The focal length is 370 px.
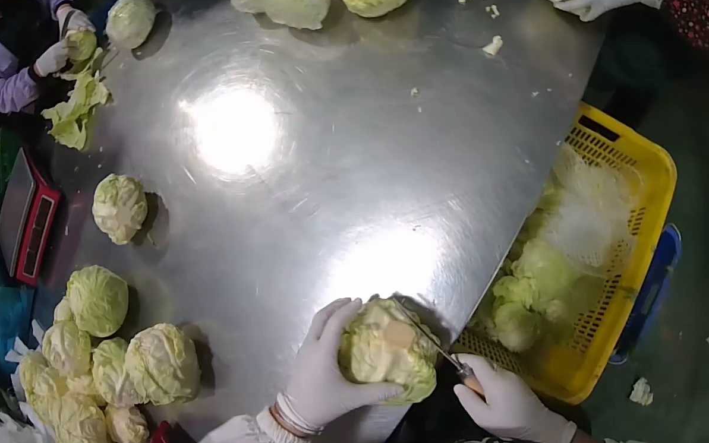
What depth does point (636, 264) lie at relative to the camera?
62.2 centimetres

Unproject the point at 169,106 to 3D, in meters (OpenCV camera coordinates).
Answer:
(-0.416, -0.237, 0.703)

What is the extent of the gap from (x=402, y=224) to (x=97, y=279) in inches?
24.25

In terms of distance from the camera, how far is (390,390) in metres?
0.353

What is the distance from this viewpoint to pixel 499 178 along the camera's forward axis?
1.550 feet

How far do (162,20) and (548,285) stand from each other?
1270 millimetres

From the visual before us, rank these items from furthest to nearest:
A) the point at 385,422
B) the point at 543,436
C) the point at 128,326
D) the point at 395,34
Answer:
the point at 128,326, the point at 395,34, the point at 385,422, the point at 543,436

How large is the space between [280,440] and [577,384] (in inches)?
25.46

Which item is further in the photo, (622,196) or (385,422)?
(622,196)

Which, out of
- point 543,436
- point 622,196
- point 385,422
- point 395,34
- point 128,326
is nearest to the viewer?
point 543,436

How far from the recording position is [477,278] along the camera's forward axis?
46.5 cm

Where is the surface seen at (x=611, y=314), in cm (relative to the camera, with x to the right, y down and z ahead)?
(54.5, 21.9, 63.3)

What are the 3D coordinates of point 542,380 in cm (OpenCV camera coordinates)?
(40.9, 37.6, 69.8)

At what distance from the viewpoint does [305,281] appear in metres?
0.533

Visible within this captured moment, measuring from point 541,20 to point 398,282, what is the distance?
496 mm

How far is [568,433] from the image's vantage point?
0.979 ft

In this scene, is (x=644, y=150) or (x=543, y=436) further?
(x=644, y=150)

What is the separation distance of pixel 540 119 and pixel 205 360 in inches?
27.33

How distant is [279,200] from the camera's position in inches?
22.05

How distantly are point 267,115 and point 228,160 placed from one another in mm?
104

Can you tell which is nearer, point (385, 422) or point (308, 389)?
point (308, 389)

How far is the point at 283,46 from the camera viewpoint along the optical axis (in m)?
0.636

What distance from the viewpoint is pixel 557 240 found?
68.5 cm
